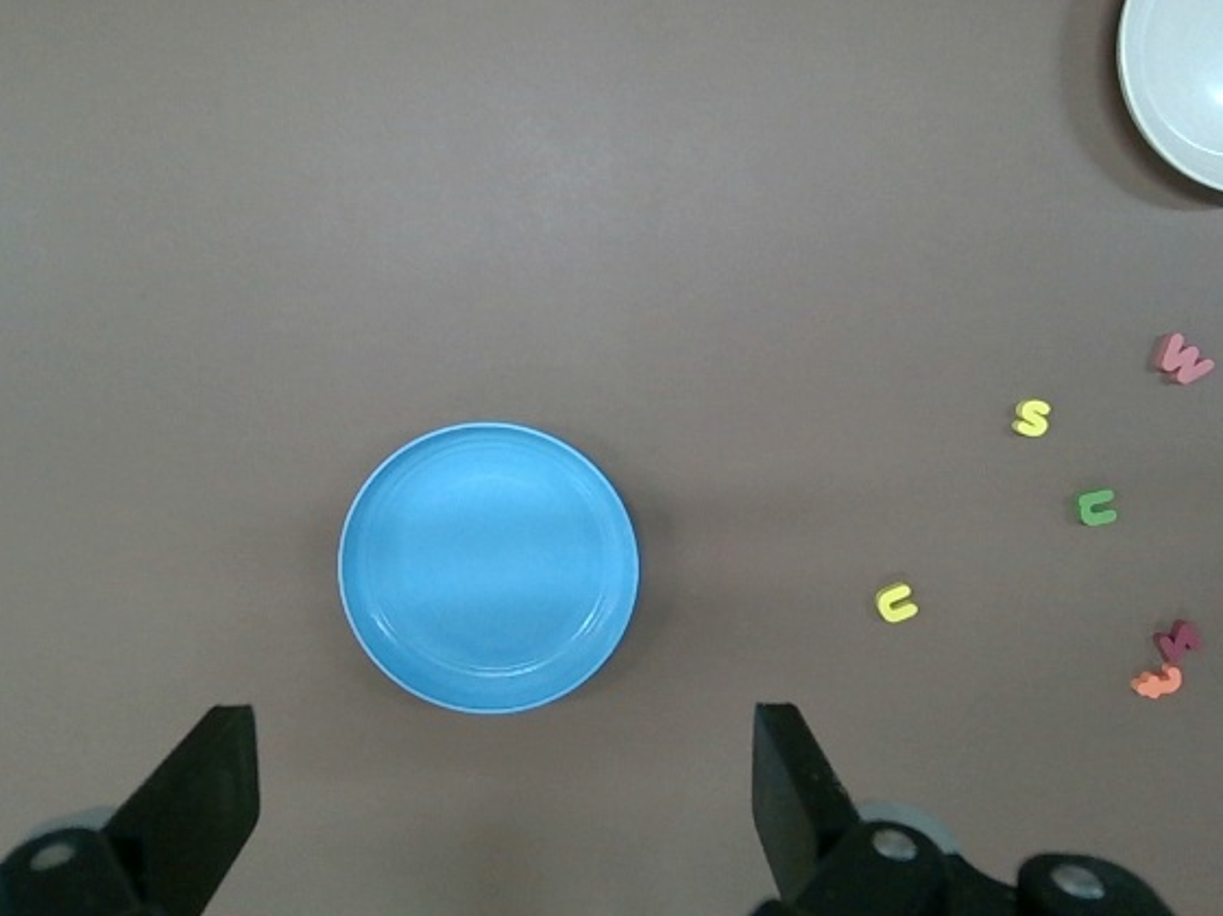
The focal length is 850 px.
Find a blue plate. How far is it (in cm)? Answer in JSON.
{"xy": [489, 544], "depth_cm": 57.4}
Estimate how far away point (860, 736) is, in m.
0.592
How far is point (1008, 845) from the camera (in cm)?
60.1
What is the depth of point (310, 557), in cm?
57.9
